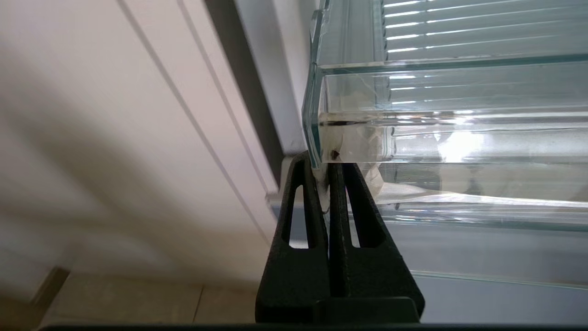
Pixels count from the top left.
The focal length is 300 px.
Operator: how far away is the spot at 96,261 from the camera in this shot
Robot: Approximately 903 millimetres.
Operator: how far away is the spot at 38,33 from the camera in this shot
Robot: Approximately 282 millimetres.
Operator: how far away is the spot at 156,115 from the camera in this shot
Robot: Approximately 351 millimetres.
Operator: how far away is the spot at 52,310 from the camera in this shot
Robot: Approximately 1072 millimetres.
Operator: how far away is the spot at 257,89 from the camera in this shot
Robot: Approximately 317 millimetres.
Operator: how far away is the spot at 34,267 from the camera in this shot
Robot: Approximately 1031 millimetres.
